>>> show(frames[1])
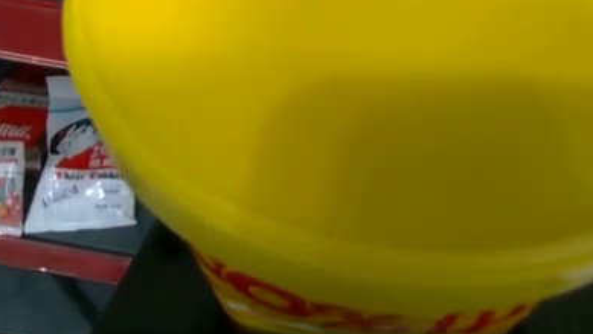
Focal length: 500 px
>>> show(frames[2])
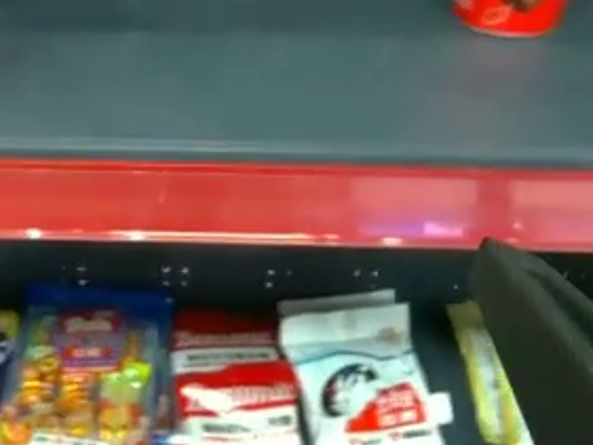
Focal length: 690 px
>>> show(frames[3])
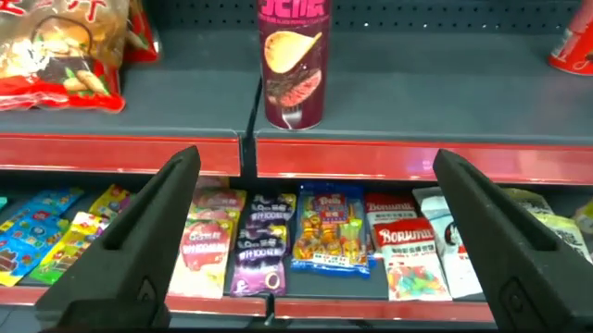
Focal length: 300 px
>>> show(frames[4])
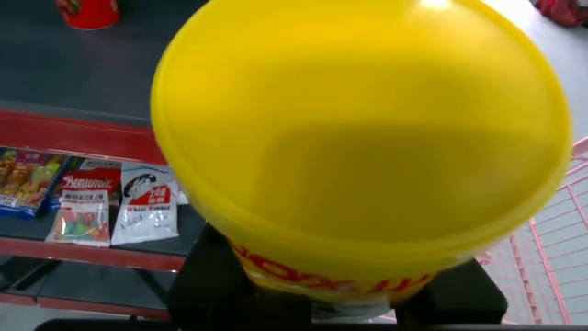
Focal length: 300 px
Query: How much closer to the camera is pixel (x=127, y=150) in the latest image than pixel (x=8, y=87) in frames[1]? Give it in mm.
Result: 415 mm
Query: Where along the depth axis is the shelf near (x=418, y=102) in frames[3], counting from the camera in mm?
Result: 355 mm
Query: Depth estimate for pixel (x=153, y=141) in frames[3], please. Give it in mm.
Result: 315 mm
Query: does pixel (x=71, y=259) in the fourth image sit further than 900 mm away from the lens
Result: nope
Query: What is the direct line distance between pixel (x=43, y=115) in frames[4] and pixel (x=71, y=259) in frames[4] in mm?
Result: 506 mm
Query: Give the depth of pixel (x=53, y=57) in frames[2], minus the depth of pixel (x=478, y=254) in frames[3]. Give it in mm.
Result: 315 mm
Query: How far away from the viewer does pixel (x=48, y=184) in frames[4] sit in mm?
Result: 666 mm
